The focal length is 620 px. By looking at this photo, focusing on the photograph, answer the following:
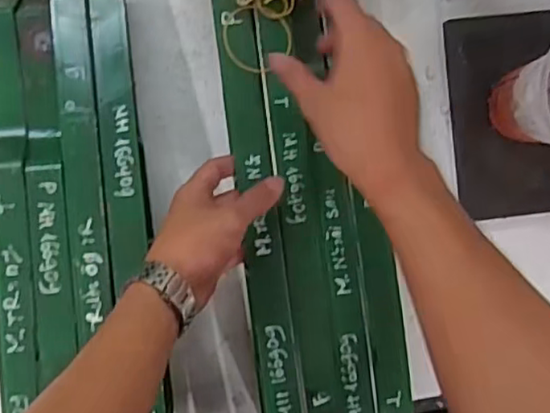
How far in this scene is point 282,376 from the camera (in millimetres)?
531

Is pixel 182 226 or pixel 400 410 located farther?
pixel 400 410

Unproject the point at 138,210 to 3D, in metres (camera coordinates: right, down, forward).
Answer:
(-0.119, 0.004, 0.540)

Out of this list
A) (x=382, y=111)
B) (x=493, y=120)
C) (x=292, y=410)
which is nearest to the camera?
(x=382, y=111)

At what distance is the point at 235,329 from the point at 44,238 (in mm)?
210

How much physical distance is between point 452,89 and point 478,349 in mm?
340

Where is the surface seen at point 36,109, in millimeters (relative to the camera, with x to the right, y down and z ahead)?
(-214, -87, 555)

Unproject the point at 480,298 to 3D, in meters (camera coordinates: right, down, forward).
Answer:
(0.122, 0.055, 0.370)

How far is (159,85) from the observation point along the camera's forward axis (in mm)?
615

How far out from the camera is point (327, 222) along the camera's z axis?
0.546 m

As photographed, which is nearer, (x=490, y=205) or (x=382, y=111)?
(x=382, y=111)

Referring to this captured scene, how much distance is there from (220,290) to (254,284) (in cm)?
8.5

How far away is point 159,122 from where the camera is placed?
2.034 feet

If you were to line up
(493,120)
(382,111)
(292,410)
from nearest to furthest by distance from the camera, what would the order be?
(382,111) → (292,410) → (493,120)

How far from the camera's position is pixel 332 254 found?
1.781 ft

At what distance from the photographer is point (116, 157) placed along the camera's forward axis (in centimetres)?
54.0

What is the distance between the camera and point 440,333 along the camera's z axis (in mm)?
383

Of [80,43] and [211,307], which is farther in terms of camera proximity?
[211,307]

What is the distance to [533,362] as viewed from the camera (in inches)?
13.50

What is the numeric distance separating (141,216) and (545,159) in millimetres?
402

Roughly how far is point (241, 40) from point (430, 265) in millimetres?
276

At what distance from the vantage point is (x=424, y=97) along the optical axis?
639mm

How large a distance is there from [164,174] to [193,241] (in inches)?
7.31
